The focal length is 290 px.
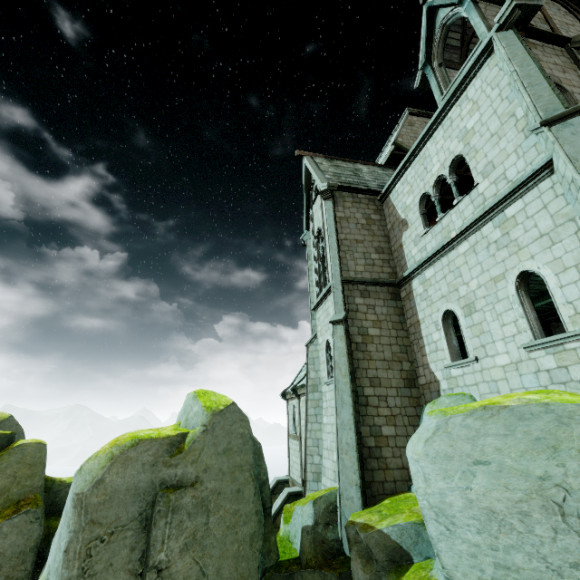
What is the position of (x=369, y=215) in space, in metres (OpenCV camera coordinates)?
(4.25, -4.00, 15.53)

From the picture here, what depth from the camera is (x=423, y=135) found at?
1244 cm

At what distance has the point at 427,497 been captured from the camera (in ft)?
19.6

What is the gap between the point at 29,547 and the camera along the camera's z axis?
682 centimetres

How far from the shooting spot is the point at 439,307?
1120 centimetres

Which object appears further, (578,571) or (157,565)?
(157,565)

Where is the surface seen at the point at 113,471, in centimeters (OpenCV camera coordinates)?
(-359, 370, 591)

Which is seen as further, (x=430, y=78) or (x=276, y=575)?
(x=430, y=78)

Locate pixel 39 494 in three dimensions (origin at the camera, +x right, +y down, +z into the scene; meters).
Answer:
(-6.62, 5.40, 7.66)

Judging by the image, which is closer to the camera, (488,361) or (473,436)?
(473,436)

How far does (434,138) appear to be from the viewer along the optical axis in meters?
12.1

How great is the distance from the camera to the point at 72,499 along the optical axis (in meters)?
5.54

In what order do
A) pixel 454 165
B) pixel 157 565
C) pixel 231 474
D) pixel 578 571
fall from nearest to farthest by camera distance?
pixel 578 571, pixel 157 565, pixel 231 474, pixel 454 165

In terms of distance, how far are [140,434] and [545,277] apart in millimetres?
10700

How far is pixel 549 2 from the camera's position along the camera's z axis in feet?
38.9

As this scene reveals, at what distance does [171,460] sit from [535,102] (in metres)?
13.0

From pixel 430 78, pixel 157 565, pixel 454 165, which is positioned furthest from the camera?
pixel 430 78

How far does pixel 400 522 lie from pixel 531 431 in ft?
12.5

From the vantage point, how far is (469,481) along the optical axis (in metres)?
5.60

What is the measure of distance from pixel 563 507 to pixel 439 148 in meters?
11.7

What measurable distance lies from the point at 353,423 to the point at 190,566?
6.27 meters

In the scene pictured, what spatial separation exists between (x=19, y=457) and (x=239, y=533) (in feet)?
20.5

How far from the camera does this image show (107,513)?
5.63 m
